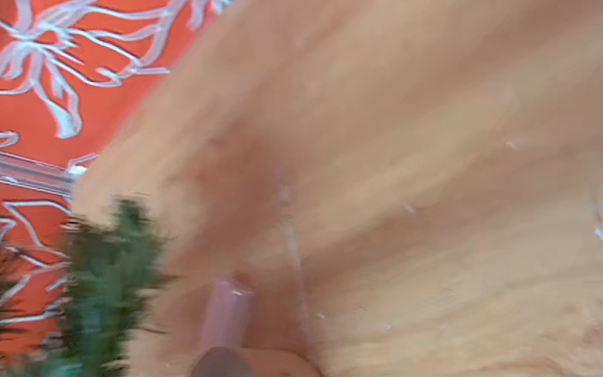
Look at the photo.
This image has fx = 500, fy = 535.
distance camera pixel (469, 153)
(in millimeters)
Approximately 257mm

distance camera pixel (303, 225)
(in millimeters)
Approximately 339mm

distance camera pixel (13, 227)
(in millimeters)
Approximately 770mm

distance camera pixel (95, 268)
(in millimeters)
Approximately 214mm

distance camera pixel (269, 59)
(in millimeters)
Approximately 413mm

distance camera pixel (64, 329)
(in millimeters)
Approximately 194mm

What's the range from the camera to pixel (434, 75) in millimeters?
Approximately 283mm

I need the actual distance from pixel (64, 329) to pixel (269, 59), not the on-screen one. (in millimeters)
Approximately 276mm

